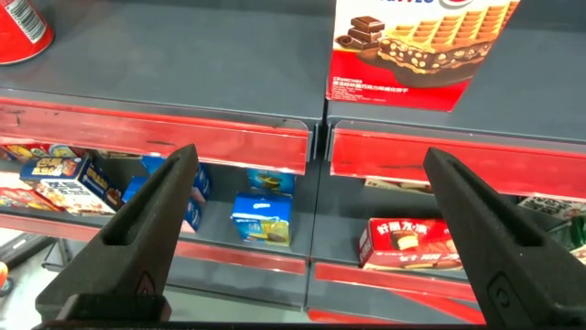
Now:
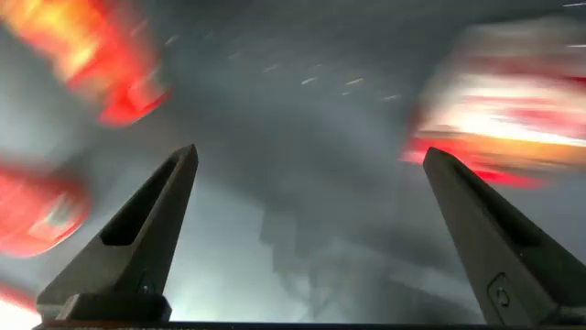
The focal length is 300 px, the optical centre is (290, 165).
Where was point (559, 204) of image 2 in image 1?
out of view
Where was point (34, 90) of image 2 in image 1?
out of view
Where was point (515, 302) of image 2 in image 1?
on the gripper
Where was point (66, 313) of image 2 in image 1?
on the gripper
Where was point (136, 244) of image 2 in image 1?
on the gripper
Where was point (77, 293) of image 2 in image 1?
on the gripper
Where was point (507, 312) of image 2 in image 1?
on the gripper
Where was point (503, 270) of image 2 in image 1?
on the gripper
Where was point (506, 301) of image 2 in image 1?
on the gripper
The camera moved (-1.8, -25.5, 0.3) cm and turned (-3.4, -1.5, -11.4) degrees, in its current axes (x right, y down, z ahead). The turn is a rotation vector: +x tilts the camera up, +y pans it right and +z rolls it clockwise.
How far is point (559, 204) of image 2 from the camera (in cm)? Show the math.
In image 1: out of view, so can't triangulate
Estimated depth ≈ 31.0 cm
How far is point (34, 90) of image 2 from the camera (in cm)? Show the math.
In image 1: out of view, so can't triangulate
Estimated depth ≈ 33.1 cm
